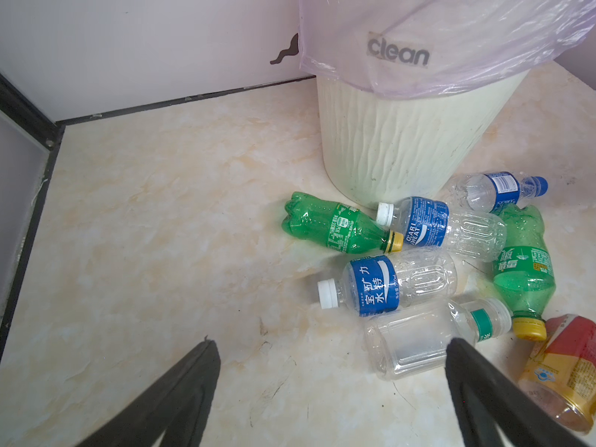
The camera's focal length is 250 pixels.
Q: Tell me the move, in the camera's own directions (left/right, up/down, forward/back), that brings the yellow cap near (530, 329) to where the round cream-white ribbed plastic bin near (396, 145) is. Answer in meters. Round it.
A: left 0.15, up 0.19, back 0.00
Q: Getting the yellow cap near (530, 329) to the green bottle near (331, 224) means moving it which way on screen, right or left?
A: left
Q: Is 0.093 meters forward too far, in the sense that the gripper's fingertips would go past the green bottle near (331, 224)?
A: no
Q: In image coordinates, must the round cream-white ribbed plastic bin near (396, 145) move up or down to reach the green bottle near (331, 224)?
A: down
